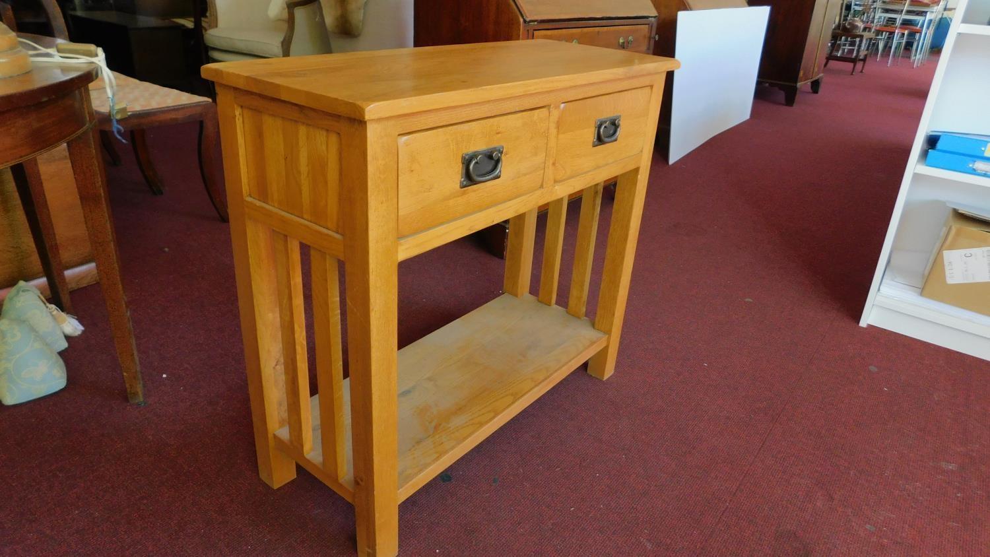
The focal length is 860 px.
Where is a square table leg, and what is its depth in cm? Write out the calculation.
Location: (105, 253)
Endpoints: (81, 134), (136, 402)
Size in pixels = sqrt((136 - 81)**2 + (402 - 134)**2) = 274 px
Actual size ~ 58.4 cm
Distance = focal length * actual size / size in pixels = 860 * 58.4 / 274 = 183.3 cm
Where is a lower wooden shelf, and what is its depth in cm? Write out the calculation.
Location: (465, 386)
Endpoints: (314, 475), (587, 321)
Size in pixels = sqrt((587 - 314)**2 + (475 - 321)**2) = 313 px
Actual size ~ 72.0 cm
Distance = focal length * actual size / size in pixels = 860 * 72.0 / 313 = 197.8 cm
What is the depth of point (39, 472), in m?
1.811
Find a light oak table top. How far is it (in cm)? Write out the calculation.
Location: (433, 76)
Endpoints: (203, 76), (678, 65)
Size in pixels = sqrt((678 - 203)**2 + (76 - 65)**2) = 475 px
Actual size ~ 82.9 cm
Distance = focal length * actual size / size in pixels = 860 * 82.9 / 475 = 150.1 cm
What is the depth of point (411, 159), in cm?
137.3
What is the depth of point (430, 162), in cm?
140.7
